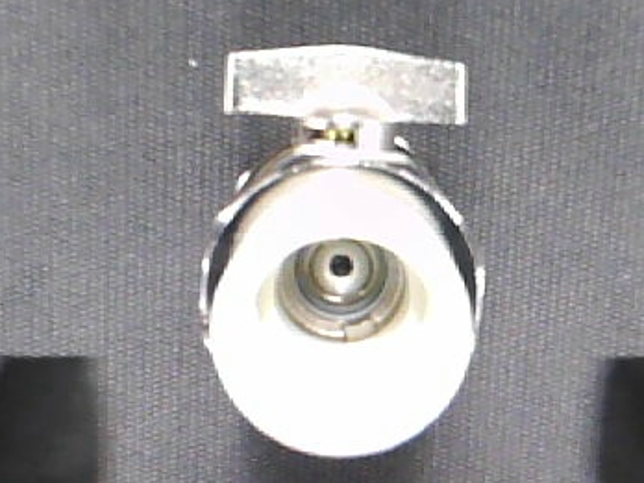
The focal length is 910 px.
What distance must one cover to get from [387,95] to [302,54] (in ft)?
0.059

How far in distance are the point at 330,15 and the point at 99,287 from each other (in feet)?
0.283

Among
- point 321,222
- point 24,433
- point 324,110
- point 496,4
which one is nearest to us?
point 24,433

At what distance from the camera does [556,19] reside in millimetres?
210

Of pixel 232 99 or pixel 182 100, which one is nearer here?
pixel 232 99

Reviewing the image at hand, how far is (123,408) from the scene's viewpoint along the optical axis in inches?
9.11

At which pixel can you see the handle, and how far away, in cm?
[343, 89], 17.2 cm

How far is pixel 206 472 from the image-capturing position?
0.234 meters

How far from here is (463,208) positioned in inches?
8.60

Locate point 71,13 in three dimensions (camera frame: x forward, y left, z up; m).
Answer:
(0.215, 0.059, 0.054)

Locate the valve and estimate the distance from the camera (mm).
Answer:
[341,324], 178 mm

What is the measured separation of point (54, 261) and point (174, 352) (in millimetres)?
36

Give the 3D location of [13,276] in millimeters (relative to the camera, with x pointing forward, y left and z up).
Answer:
(226, 75, -8)

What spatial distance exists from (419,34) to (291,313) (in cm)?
7.8

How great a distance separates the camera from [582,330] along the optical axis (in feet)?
0.735

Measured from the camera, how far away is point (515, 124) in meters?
0.214

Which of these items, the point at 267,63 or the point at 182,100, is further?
the point at 182,100

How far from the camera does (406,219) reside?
145 millimetres

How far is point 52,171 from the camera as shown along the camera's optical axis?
0.221m
